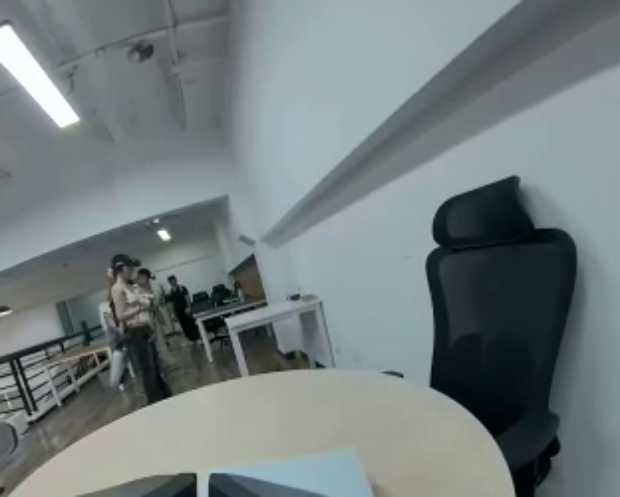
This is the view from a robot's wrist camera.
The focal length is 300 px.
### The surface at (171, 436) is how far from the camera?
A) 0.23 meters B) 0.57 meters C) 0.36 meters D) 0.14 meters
B) 0.57 meters

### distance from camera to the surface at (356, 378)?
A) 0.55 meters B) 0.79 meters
B) 0.79 meters

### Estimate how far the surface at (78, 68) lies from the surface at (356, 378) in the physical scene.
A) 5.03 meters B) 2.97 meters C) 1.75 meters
B) 2.97 meters

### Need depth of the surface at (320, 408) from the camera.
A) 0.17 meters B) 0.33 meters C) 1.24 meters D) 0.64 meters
D) 0.64 meters

